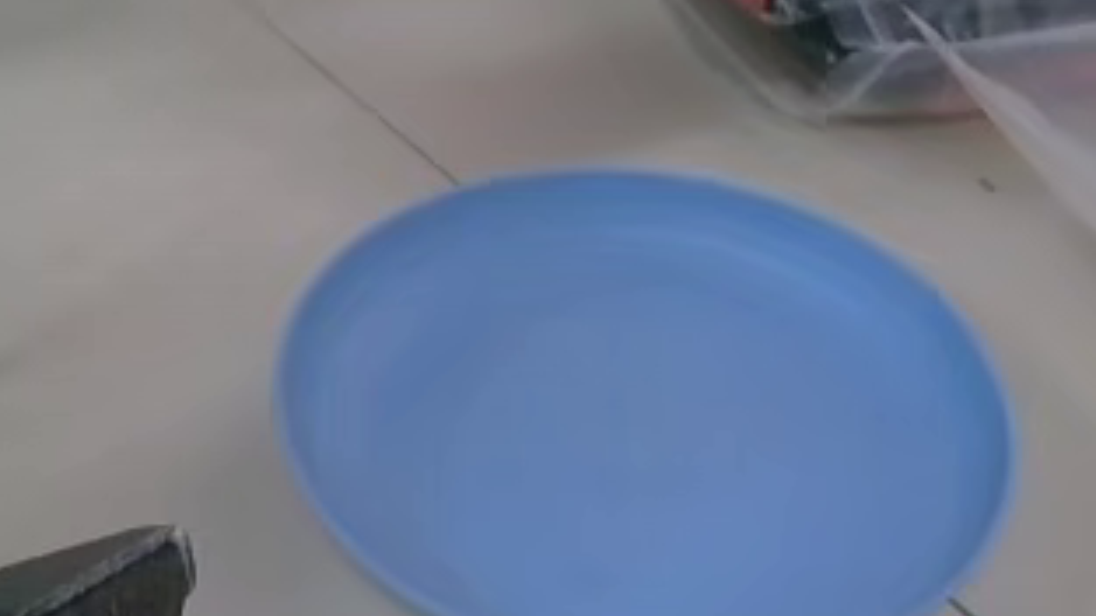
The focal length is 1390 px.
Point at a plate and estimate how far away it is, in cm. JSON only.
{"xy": [642, 428], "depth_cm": 37.8}
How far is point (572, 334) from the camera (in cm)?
40.3
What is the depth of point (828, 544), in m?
0.346
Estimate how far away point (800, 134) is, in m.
0.486
